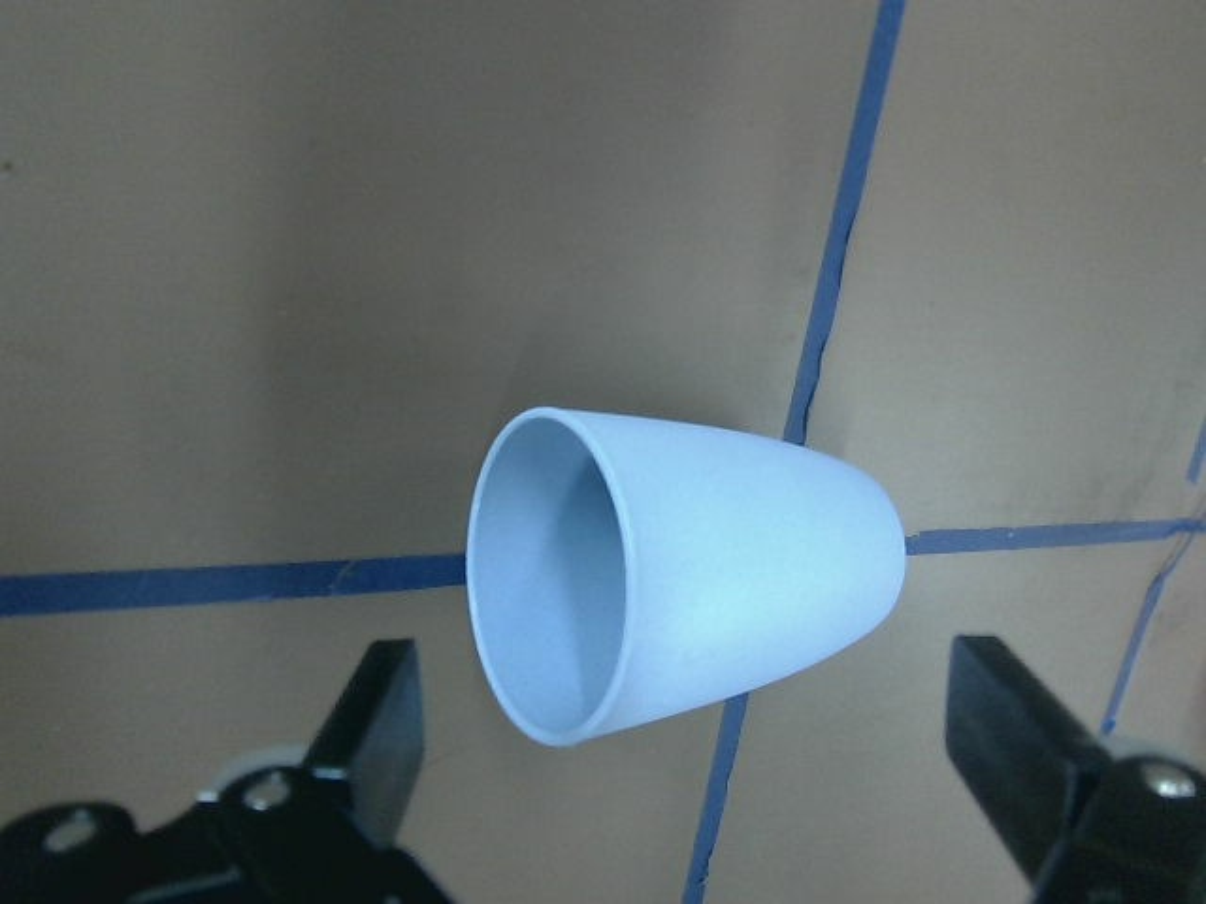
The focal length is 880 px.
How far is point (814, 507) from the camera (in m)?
0.22
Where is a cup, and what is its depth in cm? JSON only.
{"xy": [664, 565], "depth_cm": 18.2}
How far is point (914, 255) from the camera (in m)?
0.29
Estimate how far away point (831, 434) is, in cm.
29.6
